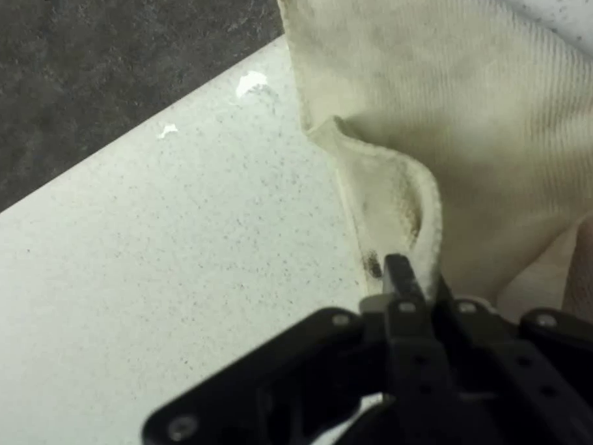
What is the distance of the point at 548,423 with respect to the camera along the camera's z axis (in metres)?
0.076

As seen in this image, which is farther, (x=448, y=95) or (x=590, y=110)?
(x=448, y=95)

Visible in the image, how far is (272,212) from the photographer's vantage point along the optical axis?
0.909 feet

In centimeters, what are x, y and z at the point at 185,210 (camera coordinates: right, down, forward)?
(-7.1, -0.8, 31.3)

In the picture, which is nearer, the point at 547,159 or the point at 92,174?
the point at 547,159

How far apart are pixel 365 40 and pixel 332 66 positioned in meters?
0.019

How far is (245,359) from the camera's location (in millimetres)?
107

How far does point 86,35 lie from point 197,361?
153.2 centimetres

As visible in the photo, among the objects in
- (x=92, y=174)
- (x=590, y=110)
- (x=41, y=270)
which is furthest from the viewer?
(x=41, y=270)

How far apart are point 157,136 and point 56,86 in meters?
1.657

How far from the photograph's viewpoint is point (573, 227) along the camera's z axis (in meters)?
0.188

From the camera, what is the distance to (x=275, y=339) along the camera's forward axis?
114 mm

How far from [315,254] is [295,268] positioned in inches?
0.71

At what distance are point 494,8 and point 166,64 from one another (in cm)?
139.7

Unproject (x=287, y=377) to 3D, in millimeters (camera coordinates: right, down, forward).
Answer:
(-2, 32, 99)

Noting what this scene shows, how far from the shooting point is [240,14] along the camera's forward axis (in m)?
1.262

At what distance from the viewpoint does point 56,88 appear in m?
1.722

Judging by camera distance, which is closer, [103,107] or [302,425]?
[302,425]

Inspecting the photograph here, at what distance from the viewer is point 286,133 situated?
256 millimetres

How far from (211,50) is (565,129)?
4.239 ft

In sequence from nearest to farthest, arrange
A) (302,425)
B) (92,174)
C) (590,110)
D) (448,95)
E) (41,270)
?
(302,425) < (590,110) < (448,95) < (92,174) < (41,270)

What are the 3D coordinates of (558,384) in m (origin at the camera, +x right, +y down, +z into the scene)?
(0.050, 0.031, 0.088)

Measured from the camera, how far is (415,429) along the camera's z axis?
0.076m
